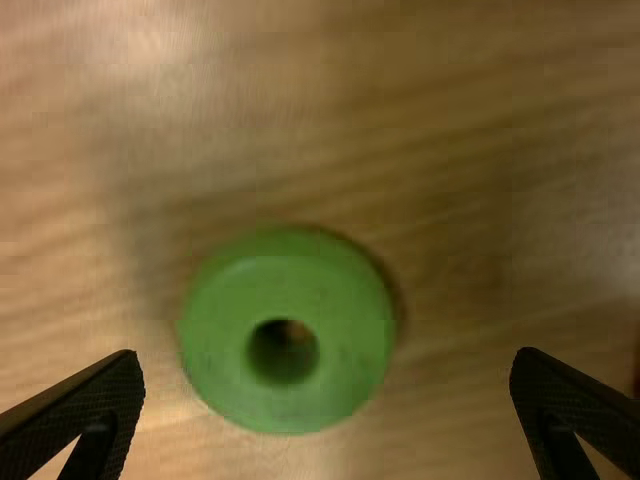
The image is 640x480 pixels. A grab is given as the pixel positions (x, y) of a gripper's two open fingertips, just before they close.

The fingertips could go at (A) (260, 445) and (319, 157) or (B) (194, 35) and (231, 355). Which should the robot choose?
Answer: A

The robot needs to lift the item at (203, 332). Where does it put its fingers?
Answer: [[151, 298], [421, 337]]

